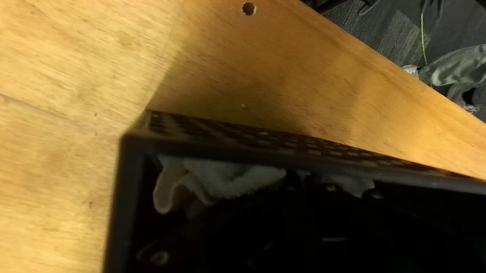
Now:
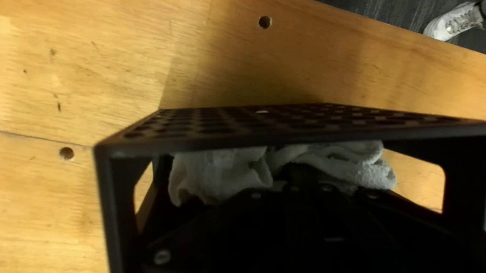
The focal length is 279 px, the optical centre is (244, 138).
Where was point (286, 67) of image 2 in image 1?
[262, 61]
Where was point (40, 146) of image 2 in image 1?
out of view
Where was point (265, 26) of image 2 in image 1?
[248, 13]
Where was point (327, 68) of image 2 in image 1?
[302, 72]
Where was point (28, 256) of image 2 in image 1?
out of view
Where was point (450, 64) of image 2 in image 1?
[410, 95]
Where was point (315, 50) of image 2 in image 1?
[293, 51]
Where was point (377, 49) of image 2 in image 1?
[350, 65]
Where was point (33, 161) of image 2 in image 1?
out of view
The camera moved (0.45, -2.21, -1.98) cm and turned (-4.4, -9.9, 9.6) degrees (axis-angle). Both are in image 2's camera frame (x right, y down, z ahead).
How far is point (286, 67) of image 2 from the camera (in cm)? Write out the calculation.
In image 1: (262, 61)
Lens distortion: small
Without the rotation = (262, 61) rotated by (4.4, 9.9, -9.6) degrees = (297, 29)
Disparity in y = 29 - 67 = -38 px
Pixels from centre = 29 - 138 = -109 px
Depth = (focal length * move down - pixels from centre * move ahead) / disparity = (279 * (-2.21) - (-109) * (-1.98)) / (-38) = (-616.59 - 215.82) / (-38) = -832.41 / (-38) = 21.9 cm
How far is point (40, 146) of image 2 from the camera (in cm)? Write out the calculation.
In image 1: out of view, so can't triangulate
Depth by eye: about 19.7 cm
